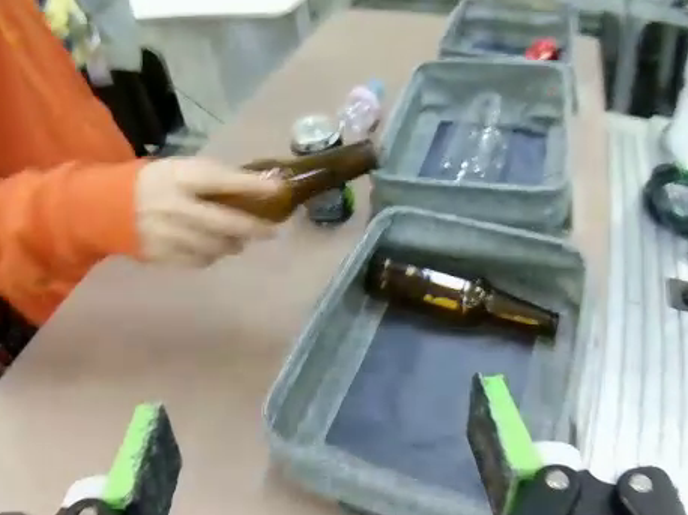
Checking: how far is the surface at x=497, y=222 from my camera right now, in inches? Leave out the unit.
21.9
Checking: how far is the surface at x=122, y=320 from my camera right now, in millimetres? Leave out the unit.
579
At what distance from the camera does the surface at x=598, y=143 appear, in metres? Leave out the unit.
0.746
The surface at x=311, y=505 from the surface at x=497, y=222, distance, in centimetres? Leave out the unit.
33.3
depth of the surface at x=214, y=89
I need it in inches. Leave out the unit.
86.8
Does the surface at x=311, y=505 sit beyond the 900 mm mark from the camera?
No.
